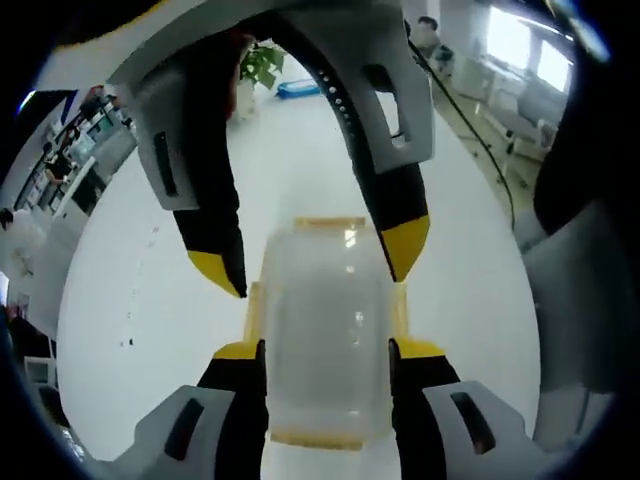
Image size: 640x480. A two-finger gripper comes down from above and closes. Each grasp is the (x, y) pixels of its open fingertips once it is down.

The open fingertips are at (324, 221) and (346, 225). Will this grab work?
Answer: No

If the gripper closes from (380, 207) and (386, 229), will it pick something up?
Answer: No

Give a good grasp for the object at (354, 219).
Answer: [[341, 213], [345, 235]]

